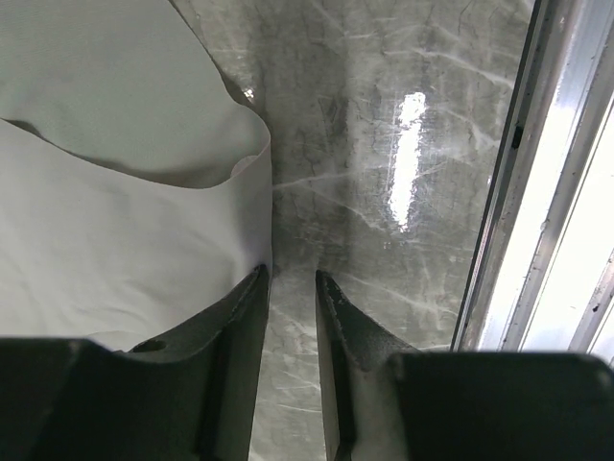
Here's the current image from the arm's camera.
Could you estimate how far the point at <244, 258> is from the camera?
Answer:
0.148m
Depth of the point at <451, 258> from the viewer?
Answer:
0.145m
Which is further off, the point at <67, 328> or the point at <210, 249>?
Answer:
the point at <67, 328>
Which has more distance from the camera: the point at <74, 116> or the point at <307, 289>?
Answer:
the point at <307, 289>
